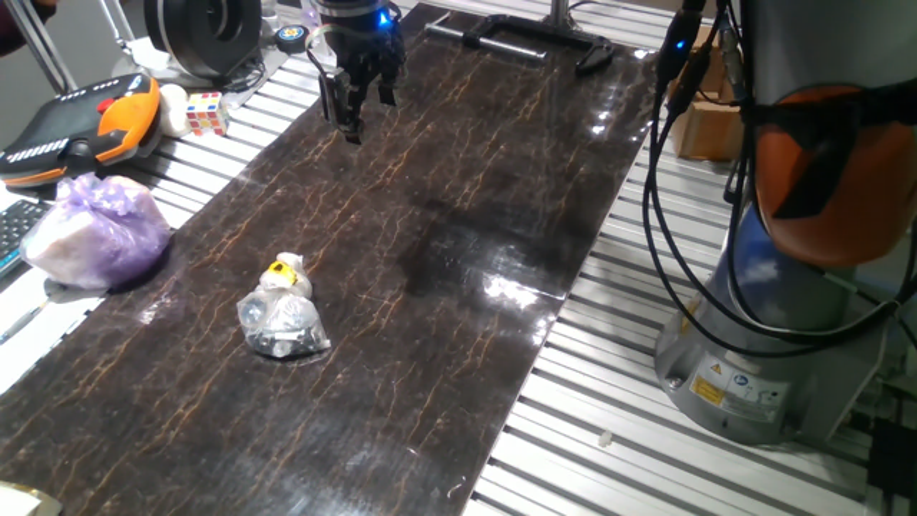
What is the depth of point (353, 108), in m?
0.762
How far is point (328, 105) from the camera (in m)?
0.750
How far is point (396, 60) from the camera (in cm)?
82.8
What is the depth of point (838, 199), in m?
0.469
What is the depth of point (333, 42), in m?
0.721
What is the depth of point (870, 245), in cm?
47.6
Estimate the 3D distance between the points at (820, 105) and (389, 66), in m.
0.491
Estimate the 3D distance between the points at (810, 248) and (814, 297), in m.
0.056
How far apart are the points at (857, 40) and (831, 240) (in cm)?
13.9
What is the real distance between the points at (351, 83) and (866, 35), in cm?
51.6
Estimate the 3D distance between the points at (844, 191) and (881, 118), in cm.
5.3
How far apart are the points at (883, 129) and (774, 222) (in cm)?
9.7
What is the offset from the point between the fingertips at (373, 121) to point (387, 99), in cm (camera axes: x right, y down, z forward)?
1.6, -3.2, 2.2
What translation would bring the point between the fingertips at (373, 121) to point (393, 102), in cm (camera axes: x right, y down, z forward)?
2.3, -2.8, 2.1
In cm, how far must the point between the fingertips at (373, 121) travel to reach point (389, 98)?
4.3
